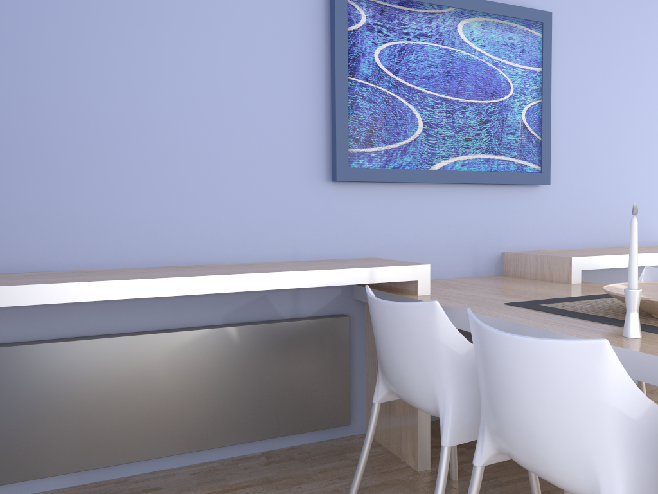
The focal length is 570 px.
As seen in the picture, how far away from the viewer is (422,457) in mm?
2314

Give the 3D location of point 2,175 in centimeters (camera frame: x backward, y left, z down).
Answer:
(-207, 119, -26)

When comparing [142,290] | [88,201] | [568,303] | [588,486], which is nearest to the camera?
[588,486]

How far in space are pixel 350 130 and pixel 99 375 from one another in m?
1.45

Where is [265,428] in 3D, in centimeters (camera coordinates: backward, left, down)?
(-244, 27, 77)

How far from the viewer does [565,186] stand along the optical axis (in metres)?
3.17

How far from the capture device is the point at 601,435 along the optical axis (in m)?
1.15

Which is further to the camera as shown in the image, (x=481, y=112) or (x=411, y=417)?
(x=481, y=112)

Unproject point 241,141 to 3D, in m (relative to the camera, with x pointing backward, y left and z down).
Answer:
(-2.42, 0.37, -0.45)

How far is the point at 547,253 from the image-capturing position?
112 inches

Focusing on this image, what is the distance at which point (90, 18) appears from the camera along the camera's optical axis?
2.17 m

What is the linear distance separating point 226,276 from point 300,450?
1014 millimetres

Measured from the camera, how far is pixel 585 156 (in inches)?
127

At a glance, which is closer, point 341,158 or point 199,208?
point 199,208

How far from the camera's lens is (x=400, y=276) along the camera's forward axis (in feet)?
7.33

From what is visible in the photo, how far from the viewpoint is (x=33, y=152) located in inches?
83.1

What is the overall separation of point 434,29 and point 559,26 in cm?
87

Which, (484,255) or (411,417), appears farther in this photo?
(484,255)

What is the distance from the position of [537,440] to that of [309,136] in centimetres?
167

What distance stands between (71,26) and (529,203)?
2329mm

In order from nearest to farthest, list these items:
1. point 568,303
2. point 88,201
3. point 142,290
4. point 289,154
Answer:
1. point 142,290
2. point 568,303
3. point 88,201
4. point 289,154

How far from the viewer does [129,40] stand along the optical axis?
7.30 ft

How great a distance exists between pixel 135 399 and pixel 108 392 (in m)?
0.11
